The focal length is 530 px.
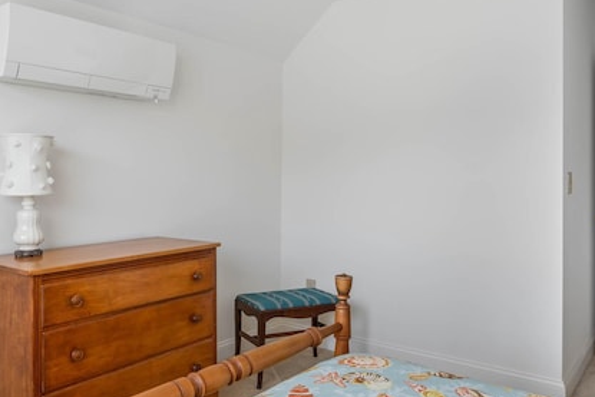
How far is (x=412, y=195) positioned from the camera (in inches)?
141

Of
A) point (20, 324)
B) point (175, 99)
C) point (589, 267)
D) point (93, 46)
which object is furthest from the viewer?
point (589, 267)

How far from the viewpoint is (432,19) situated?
346 cm

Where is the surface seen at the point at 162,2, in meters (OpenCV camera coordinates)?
(-0.76, -1.10, 2.90)

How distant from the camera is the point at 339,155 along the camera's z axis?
387 centimetres

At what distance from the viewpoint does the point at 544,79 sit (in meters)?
3.13

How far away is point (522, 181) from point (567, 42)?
2.65 ft

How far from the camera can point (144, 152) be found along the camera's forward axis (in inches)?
118

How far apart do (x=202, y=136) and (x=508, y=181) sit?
188 centimetres

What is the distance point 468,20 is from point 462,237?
1.32 m

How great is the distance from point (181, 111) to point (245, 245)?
3.58 ft

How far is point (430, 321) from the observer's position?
3534 mm

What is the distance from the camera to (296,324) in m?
4.05

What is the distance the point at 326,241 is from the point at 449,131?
1156mm

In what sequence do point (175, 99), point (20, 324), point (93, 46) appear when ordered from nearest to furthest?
1. point (20, 324)
2. point (93, 46)
3. point (175, 99)

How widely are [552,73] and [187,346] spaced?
97.3 inches

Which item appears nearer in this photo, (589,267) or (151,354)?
(151,354)

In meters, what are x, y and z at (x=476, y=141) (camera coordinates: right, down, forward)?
(1.07, -0.35, 3.35)

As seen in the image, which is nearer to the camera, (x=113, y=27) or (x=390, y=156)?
(x=113, y=27)

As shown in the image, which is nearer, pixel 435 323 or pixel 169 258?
pixel 169 258

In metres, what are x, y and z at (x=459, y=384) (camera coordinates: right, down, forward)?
(0.51, 0.60, 1.77)

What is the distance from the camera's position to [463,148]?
3396 millimetres

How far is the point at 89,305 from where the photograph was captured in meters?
2.12
